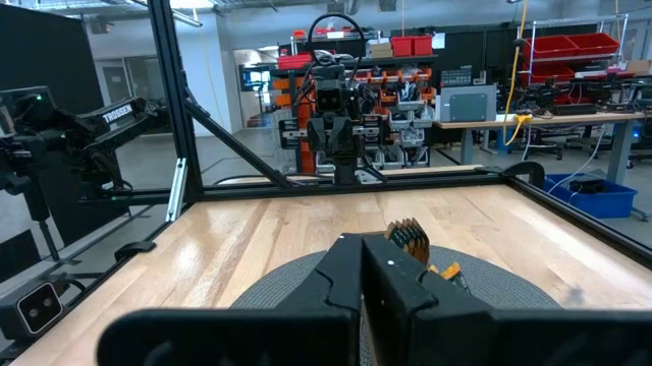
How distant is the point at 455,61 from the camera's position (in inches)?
121.96

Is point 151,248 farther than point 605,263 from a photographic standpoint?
Yes

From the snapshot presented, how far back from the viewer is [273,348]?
0.04 m

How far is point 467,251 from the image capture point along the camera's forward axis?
0.46m

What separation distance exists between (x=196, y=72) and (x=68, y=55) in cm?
220.5

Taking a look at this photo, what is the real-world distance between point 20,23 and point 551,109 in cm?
319.0

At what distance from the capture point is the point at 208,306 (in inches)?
15.37

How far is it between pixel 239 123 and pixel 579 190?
12.473 ft

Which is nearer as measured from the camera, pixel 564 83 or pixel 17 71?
pixel 17 71

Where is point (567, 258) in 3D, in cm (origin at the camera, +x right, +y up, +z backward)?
(30.4, -9.5, -42.4)

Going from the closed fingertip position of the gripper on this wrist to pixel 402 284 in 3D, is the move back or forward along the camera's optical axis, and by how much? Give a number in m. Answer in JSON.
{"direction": "back", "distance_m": 0.039}

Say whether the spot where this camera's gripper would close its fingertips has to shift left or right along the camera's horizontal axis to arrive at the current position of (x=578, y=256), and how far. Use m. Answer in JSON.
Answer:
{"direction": "right", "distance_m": 0.309}

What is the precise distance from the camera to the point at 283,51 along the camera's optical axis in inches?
115.54

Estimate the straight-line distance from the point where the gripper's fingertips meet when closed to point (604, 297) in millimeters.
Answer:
382

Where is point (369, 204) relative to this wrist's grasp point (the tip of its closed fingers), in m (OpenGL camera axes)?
(0.064, -0.021, -0.543)

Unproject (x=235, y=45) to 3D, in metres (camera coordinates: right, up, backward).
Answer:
(-1.240, 1.822, -4.336)

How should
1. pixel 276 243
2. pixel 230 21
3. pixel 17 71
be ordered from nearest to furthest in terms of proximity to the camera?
1. pixel 276 243
2. pixel 17 71
3. pixel 230 21

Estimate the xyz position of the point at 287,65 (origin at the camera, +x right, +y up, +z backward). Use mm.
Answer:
(-295, 818, -2289)

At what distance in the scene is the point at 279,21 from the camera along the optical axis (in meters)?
4.28

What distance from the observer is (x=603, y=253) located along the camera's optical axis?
0.43 meters

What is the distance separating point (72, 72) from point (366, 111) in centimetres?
254.4

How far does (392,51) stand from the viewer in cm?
179.8

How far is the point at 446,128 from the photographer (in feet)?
5.94

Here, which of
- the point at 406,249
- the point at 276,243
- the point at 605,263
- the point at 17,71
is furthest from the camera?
the point at 17,71

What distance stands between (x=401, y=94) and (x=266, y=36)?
10.515 feet

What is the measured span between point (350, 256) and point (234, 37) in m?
4.82

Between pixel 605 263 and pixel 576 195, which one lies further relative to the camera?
pixel 576 195
